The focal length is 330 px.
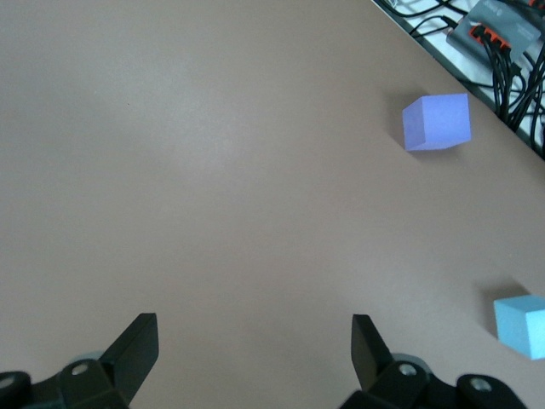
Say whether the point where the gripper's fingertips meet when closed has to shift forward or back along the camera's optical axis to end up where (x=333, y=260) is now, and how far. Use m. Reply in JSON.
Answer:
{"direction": "forward", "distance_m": 0.308}

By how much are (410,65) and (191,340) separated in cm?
50.6

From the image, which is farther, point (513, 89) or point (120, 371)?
point (513, 89)

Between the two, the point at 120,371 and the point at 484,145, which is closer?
the point at 120,371

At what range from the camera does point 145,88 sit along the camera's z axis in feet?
1.513

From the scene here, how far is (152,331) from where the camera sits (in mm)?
145

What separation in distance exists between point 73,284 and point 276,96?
38.8 centimetres

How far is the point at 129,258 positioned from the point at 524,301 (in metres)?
0.560

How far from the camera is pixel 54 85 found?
456mm

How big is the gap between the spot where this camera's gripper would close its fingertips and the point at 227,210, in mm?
313

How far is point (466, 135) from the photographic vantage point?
0.418 m

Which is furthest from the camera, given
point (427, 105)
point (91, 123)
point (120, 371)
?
point (91, 123)

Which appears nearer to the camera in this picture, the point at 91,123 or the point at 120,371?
the point at 120,371

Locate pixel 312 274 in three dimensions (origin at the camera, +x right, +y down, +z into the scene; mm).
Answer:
(53, 95, 472)

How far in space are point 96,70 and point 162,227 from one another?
238 millimetres

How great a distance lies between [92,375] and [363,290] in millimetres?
421

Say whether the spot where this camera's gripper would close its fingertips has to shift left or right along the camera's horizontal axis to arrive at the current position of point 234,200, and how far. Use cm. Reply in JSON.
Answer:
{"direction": "left", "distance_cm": 4.7}

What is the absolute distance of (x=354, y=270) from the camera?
1.555 ft

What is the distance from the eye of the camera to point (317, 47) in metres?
0.471

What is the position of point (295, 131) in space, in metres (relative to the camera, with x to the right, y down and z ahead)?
(0.028, -0.109, 0.470)

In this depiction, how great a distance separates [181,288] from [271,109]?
0.928 ft

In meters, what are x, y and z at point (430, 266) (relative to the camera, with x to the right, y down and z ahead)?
(0.226, 0.085, 0.478)

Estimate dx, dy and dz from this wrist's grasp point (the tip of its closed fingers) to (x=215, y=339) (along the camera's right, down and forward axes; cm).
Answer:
(-7.4, 12.4, 30.2)

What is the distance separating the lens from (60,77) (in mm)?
456

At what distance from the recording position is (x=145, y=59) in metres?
0.461

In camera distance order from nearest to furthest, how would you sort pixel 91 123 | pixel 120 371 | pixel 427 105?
pixel 120 371
pixel 427 105
pixel 91 123

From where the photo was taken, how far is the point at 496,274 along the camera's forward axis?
1.582 ft
